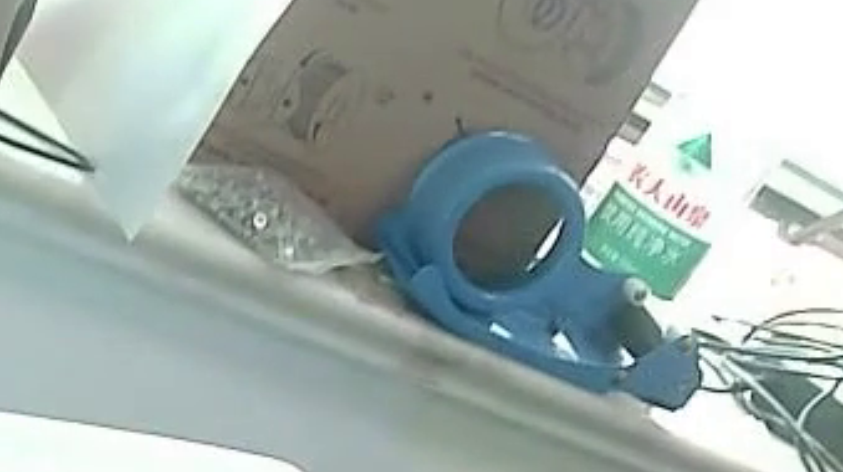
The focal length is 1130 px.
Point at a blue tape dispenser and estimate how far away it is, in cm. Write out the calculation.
Pixel: (573, 319)
Opposite edges: (431, 160), (604, 391)
Apparent size = √((604 − 431)² + (391 − 160)²) = 289 px
Physical size ≈ 14.7 cm
Distance = focal length × physical size / apparent size = 1130 × 14.7 / 289 = 57.5 cm
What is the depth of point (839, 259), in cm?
111.7
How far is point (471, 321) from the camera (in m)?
0.546
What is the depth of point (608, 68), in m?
0.550
